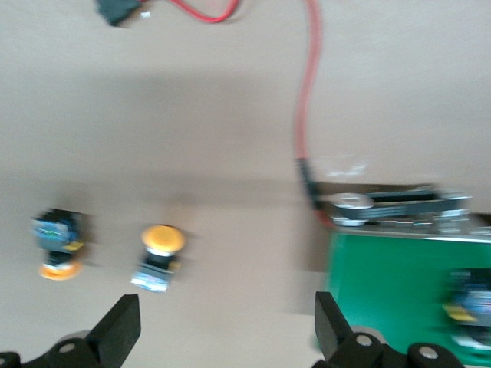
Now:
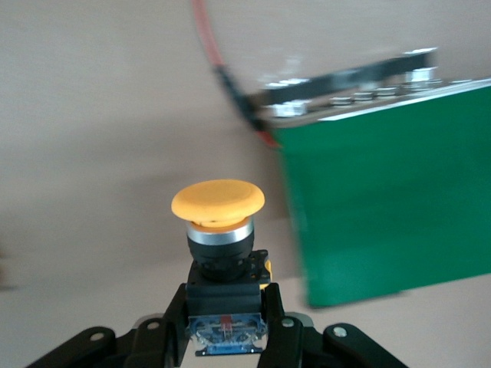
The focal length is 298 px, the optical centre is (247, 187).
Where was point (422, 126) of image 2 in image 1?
[441, 256]
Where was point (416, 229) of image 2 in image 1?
[416, 320]
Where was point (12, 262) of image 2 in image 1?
[101, 251]
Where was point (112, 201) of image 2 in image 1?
[189, 228]
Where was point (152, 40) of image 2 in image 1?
[257, 129]
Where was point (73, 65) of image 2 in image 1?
[193, 131]
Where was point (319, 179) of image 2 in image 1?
[355, 270]
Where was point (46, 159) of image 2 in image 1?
[151, 188]
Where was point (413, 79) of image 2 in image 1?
[445, 213]
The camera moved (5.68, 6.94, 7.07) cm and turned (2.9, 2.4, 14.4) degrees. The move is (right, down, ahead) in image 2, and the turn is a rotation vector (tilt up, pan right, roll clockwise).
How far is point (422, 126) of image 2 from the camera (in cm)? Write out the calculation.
Match in image 1: (441, 256)
Lens distortion: small
With the camera's turn undone = (441, 256) rotated by (-2.9, -2.4, -14.4) degrees = (438, 222)
Disparity in y = 222 - 126 = 96 px
Pixels from centre = 222 - 187 = 35 px
Depth = (focal length * move down - pixels from centre * move ahead) / disparity = (298 * 6.94 - 35 * 7.07) / 96 = (2068.12 - 247.45) / 96 = 1820.67 / 96 = 19.0 cm
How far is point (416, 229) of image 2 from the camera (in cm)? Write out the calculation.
Match in image 1: (416, 320)
Lens distortion: small
With the camera's turn undone = (416, 320) rotated by (-2.9, -2.4, -14.4) degrees = (432, 290)
Disparity in y = 290 - 229 = 61 px
Pixels from centre = 290 - 187 = 103 px
Depth = (focal length * move down - pixels from centre * move ahead) / disparity = (298 * 6.94 - 103 * 7.07) / 61 = (2068.12 - 728.21) / 61 = 1339.91 / 61 = 22.0 cm
